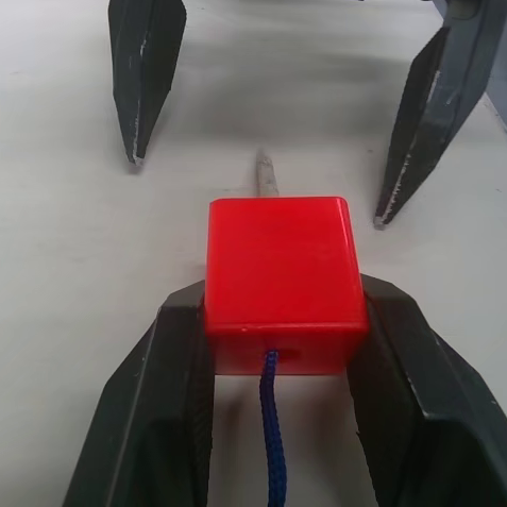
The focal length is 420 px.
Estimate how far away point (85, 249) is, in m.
0.118
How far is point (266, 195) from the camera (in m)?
0.128
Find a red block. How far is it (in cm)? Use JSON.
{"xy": [284, 269], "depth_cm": 7.8}
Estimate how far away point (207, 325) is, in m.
0.074
